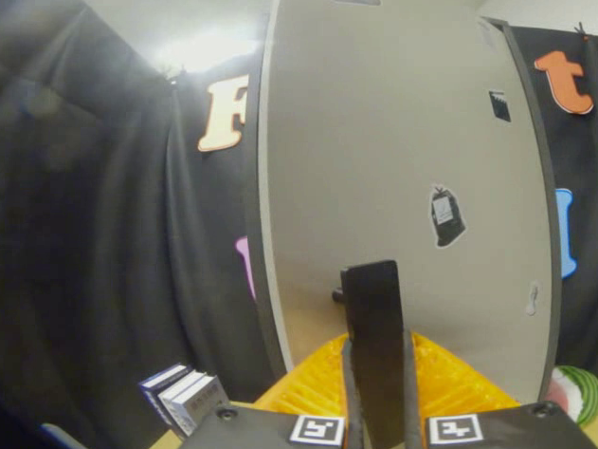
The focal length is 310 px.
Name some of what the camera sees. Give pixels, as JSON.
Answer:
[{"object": "pale grey cabinet door", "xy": [393, 167]}]

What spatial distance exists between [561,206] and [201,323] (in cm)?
112.7

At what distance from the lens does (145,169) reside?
35.92 inches

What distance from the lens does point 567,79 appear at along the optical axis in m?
0.576

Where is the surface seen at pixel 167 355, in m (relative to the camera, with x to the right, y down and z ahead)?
(-0.443, 0.454, 0.828)

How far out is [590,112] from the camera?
55.4cm

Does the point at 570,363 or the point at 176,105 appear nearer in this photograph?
the point at 570,363

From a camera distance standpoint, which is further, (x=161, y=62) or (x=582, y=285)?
(x=161, y=62)

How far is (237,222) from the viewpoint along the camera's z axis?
88.9cm

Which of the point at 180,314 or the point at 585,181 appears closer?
the point at 585,181

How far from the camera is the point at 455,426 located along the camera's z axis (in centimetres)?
5.8

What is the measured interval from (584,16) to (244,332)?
1.936 meters

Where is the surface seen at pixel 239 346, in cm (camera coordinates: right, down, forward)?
(-20.2, 41.2, 86.1)

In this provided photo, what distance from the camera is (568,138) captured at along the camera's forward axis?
23.53 inches

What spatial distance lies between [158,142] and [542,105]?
1.231 meters

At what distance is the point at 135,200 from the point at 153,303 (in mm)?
346

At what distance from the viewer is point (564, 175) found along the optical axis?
0.613 meters

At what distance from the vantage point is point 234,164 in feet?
2.964
